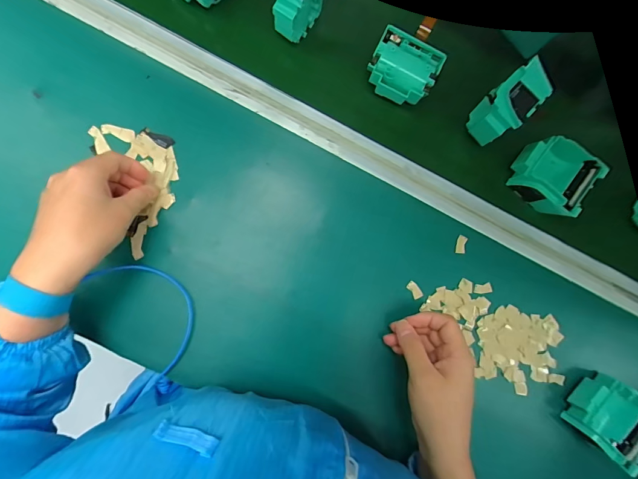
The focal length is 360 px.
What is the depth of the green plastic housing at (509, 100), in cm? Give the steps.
Opposite edges: (471, 136), (546, 73)
Physical size ≈ 10.5 cm
Apparent size = √((546 - 471)² + (136 - 73)²) = 98 px
Depth = focal length · physical size / apparent size = 360 · 10.5 / 98 = 38.6 cm
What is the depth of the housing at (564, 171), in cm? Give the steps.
Opposite edges: (511, 164), (580, 212)
Physical size ≈ 9.5 cm
Apparent size = √((580 - 511)² + (212 - 164)²) = 84 px
Depth = focal length · physical size / apparent size = 360 · 9.5 / 84 = 40.7 cm
